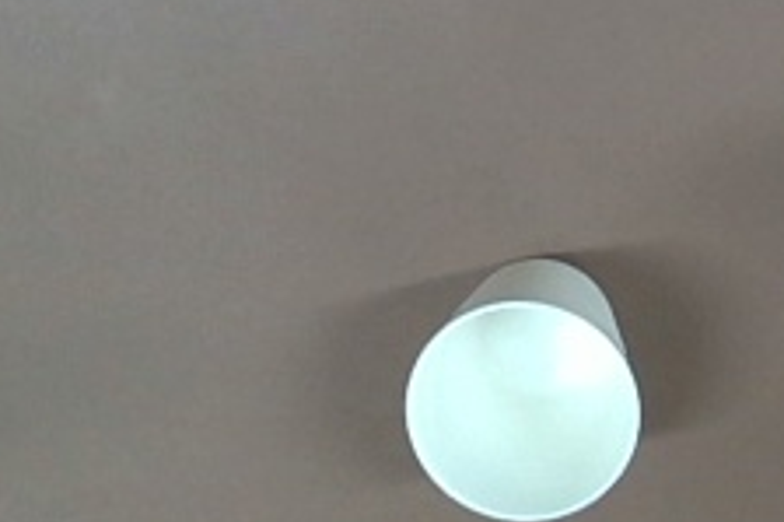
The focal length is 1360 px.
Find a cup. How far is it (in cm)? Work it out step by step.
Pixel: (523, 390)
Edge pixels: (452, 319), (615, 483)
Apparent size = sqrt((615 - 452)^2 + (483 - 319)^2) = 231 px
Actual size ≈ 7.6 cm
Depth = focal length * actual size / apparent size = 1360 * 7.6 / 231 = 44.7 cm
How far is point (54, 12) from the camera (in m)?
0.506
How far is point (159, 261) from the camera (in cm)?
52.3
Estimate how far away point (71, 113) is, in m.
0.513
